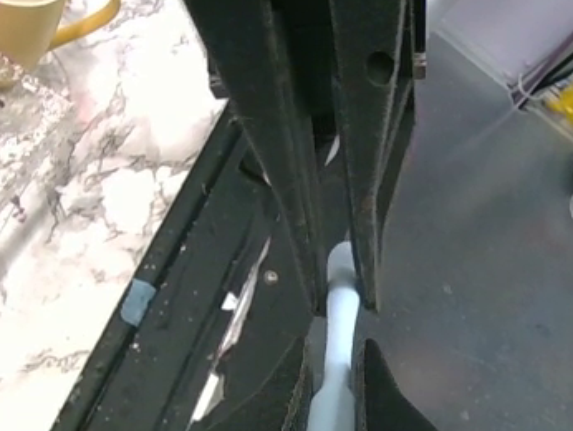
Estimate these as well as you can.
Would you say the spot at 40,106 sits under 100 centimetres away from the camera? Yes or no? Yes.
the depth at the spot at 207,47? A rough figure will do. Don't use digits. Eighteen centimetres.
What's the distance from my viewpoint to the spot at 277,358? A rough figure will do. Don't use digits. Fifty-one centimetres.
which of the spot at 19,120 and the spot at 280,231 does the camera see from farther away The spot at 280,231.
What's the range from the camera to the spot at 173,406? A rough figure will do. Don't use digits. Forty-five centimetres.
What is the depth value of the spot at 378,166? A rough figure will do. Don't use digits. Nineteen centimetres.
